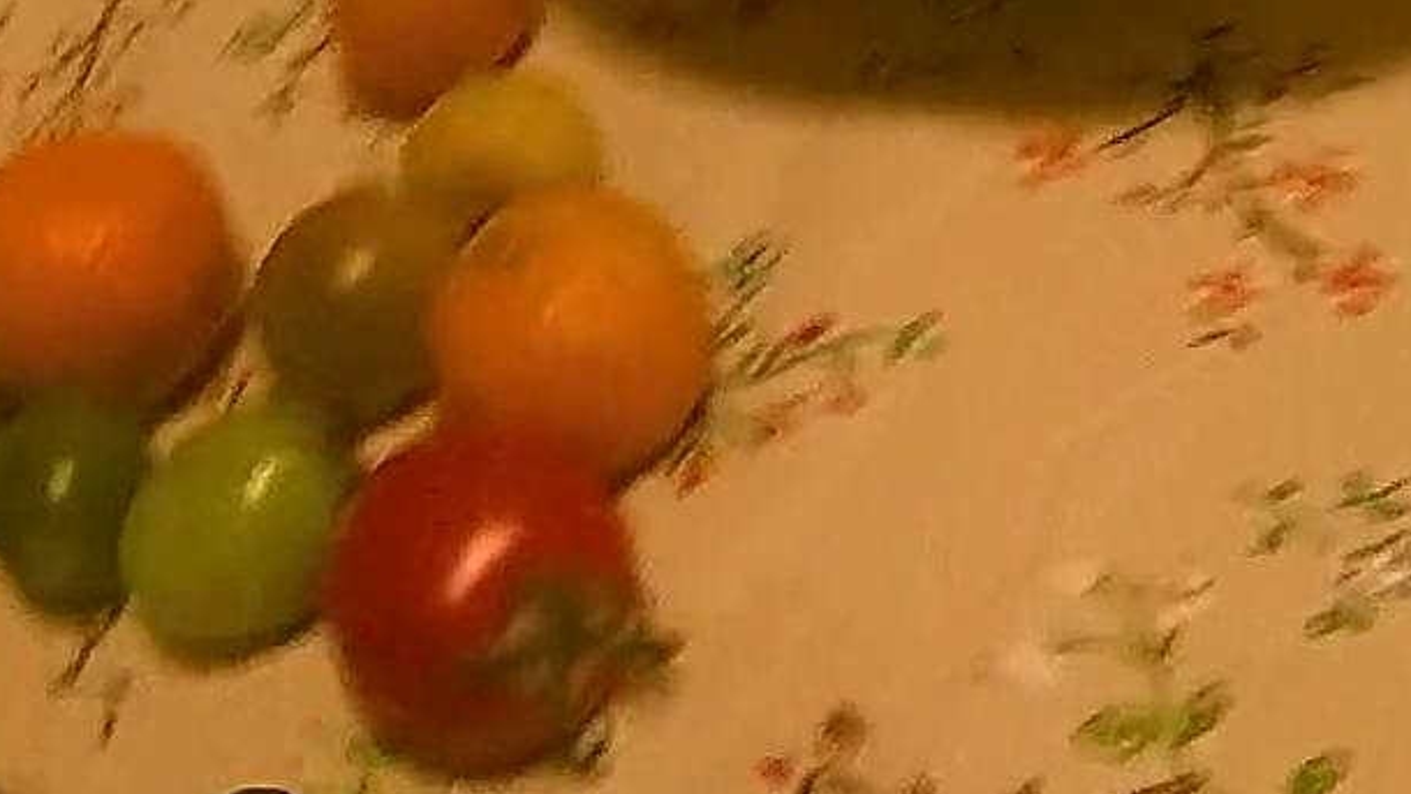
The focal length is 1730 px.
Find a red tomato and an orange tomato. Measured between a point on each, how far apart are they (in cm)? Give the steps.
Red tomato: pixel (477, 591), depth ≈ 17.5 cm
Orange tomato: pixel (567, 309), depth ≈ 19.7 cm
Difference across the image ≈ 3.1 cm
Depth difference = 19.7 - 17.5 = 2.2 cm
Distance = √(difference across the image² + depth difference²) = √(3.1² + 2.2²) = 3.8 cm
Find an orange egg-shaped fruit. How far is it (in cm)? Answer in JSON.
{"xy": [91, 267], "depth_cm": 21.1}
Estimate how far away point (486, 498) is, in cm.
18.0
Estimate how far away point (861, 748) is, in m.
0.183
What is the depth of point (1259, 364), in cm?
20.5
